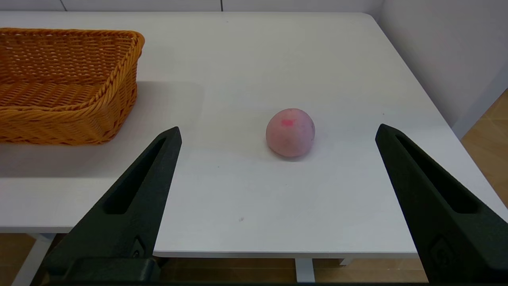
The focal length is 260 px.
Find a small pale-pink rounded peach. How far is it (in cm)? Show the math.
Position in the image: (290, 133)
Opposite edges: (290, 108), (290, 159)
Size in the image = 159 − 108 = 51 px
Actual size ≈ 5.8 cm
Distance from the camera = focal length × actual size / size in the image = 260 × 5.8 / 51 = 29.6 cm
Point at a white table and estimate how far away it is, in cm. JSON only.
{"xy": [254, 59], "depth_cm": 45.4}
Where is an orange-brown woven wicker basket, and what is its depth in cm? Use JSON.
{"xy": [67, 85], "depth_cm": 40.2}
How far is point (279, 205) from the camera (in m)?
0.26
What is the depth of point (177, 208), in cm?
25.8
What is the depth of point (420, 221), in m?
0.09
